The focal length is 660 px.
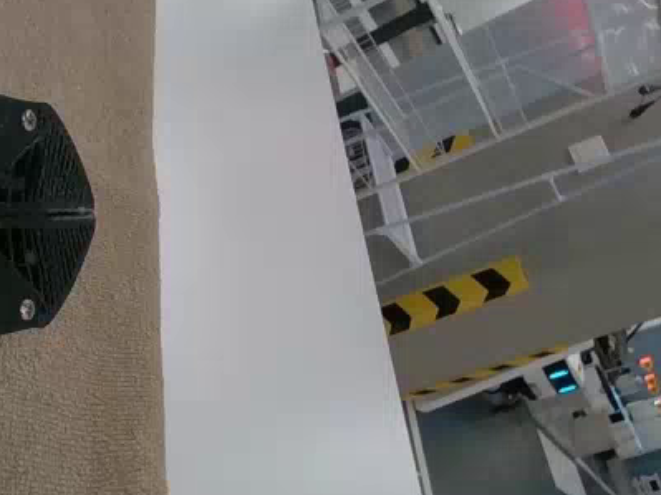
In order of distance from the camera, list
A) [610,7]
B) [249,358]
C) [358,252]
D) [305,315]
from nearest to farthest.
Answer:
[249,358] < [305,315] < [358,252] < [610,7]

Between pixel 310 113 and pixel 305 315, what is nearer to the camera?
pixel 305 315

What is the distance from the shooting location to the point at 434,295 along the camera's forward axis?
2424 millimetres

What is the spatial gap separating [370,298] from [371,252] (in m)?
1.95

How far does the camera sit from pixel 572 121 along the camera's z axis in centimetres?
242.1

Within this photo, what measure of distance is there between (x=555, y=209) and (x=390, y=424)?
1.94 m

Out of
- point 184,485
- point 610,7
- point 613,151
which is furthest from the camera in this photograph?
point 613,151

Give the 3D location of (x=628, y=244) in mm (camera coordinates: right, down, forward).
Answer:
(997, -13, 2213)

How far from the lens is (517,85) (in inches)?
99.49

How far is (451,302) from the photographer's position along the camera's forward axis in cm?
240.5

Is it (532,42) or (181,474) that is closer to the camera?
(181,474)

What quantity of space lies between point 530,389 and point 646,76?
13.031ft

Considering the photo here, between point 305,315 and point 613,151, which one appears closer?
point 305,315

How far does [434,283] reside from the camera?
2.44 metres

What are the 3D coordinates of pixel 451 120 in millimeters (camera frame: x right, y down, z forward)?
(489, -521, 2646)

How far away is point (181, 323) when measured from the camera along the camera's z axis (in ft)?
1.12

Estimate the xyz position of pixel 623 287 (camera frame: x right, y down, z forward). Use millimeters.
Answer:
(1091, 146, 2470)

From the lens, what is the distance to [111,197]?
0.30 m

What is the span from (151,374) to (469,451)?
3914mm

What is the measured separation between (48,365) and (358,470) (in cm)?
28.5

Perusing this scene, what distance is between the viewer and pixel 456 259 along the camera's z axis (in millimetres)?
2432

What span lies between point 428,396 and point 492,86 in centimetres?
152.6

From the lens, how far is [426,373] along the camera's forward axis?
114.18 inches
